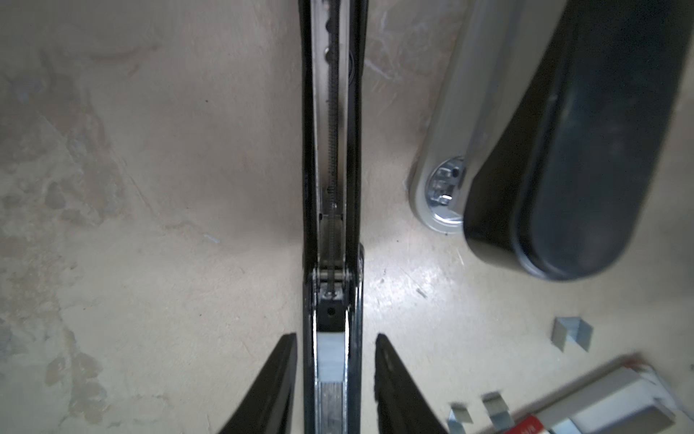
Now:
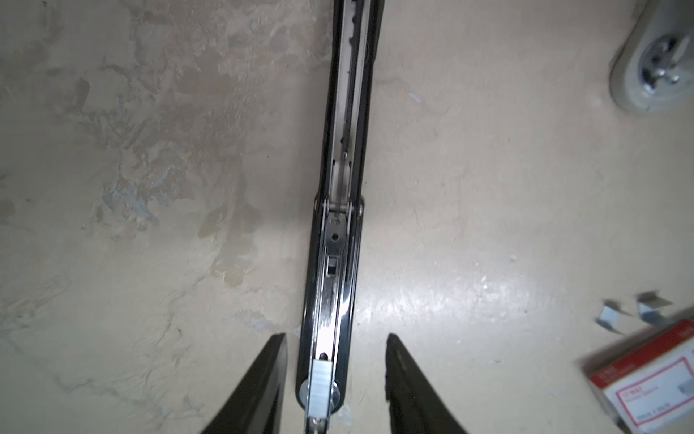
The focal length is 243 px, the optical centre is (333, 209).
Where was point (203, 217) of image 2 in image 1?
[44, 368]
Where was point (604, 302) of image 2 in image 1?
[450, 404]
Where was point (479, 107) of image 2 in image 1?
[280, 241]
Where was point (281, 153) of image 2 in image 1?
[96, 304]
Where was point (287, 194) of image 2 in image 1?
[116, 340]
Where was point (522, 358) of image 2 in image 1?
out of view
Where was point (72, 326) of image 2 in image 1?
out of view
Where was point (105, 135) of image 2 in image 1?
out of view
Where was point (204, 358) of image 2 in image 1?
out of view
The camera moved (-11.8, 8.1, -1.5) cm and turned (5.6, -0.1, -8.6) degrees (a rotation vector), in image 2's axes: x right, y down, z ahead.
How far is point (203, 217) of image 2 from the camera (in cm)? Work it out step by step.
Match in image 1: (44, 368)
Lens distortion: small, but non-square pixels can throw off triangulation
Estimated depth: about 17.0 cm
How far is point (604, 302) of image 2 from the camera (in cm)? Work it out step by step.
Match in image 1: (450, 404)
Lens distortion: small, but non-square pixels can throw off triangulation
Estimated depth: about 15.4 cm
